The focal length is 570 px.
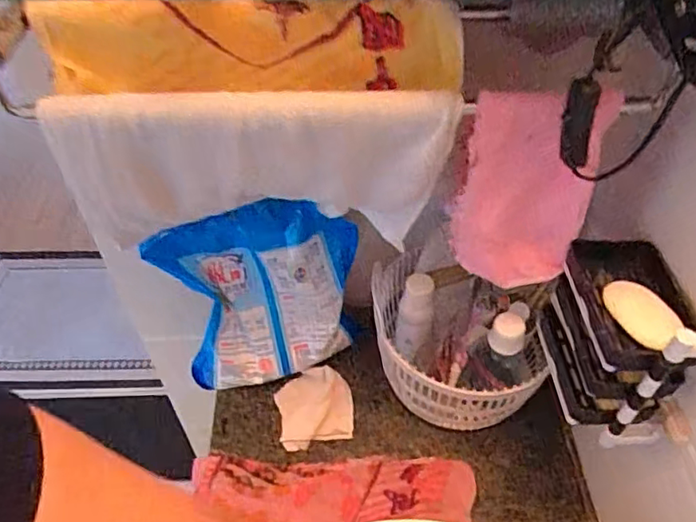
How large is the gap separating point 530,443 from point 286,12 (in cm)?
56.6

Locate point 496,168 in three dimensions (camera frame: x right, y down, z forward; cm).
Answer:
(12.5, -7.8, 48.4)

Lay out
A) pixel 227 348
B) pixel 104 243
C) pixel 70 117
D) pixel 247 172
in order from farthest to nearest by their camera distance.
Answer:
pixel 227 348 → pixel 104 243 → pixel 247 172 → pixel 70 117

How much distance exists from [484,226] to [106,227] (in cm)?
35.7

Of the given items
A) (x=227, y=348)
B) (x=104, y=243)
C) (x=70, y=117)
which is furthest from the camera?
(x=227, y=348)

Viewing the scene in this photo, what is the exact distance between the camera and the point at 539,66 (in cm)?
51.8

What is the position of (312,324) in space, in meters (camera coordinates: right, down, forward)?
(-0.044, 0.079, 0.715)

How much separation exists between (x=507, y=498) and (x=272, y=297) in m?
0.363

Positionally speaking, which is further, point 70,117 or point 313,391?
point 313,391

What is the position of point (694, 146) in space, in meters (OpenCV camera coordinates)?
(0.293, -0.097, 0.482)

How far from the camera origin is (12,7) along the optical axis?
0.422 meters

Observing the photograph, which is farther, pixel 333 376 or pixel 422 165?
pixel 333 376

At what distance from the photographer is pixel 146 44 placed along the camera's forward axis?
45.0 cm

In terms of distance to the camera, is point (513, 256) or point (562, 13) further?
point (513, 256)

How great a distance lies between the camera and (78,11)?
42.3 cm

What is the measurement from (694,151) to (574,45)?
13.5cm

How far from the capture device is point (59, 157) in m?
0.476

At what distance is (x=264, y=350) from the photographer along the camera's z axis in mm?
720

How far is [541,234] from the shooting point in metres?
0.513

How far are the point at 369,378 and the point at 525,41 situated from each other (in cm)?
44.8

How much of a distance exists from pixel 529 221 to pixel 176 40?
0.328m

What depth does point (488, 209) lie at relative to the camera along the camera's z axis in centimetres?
50.7

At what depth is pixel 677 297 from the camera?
531 mm
